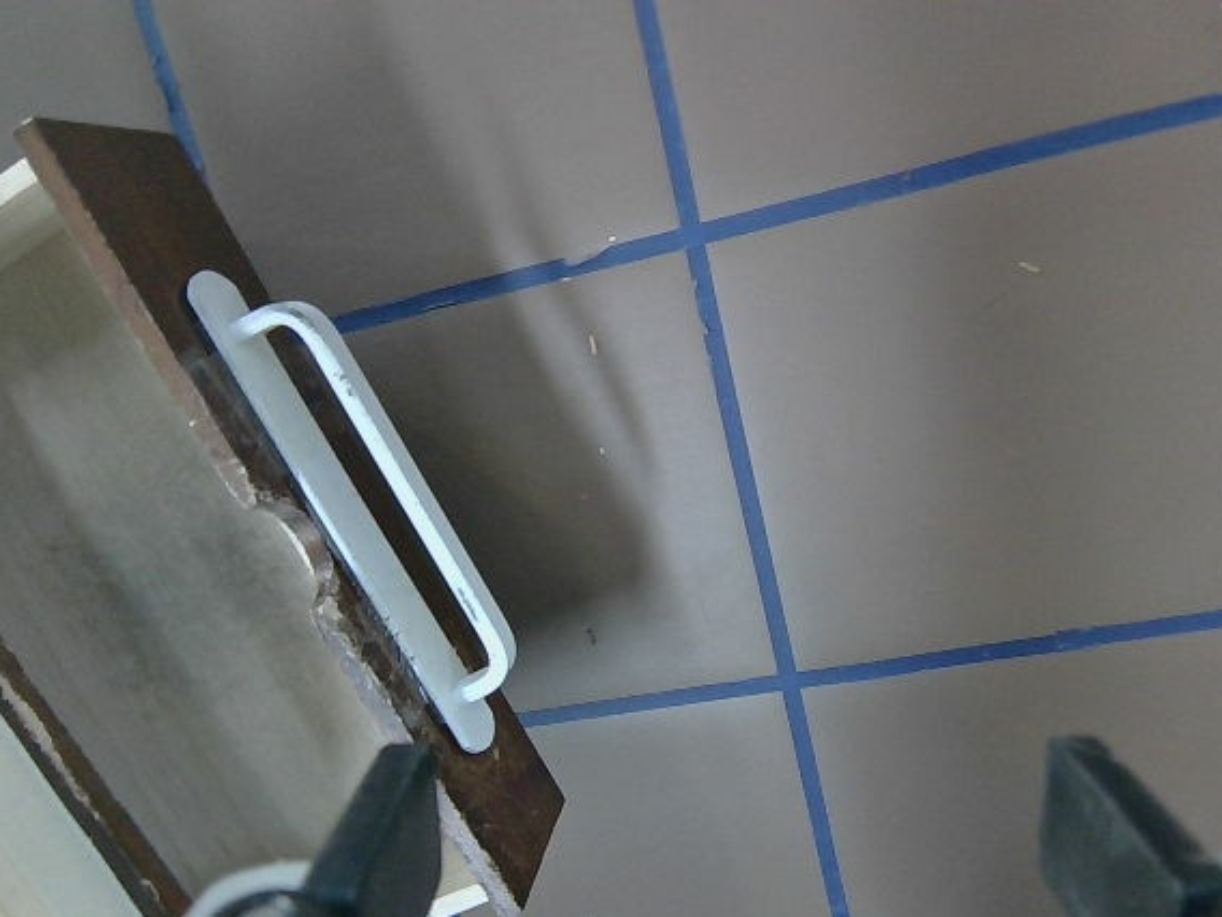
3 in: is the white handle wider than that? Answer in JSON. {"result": false}
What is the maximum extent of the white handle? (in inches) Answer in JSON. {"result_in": 6.4}
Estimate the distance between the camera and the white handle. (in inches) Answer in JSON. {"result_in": 14.0}
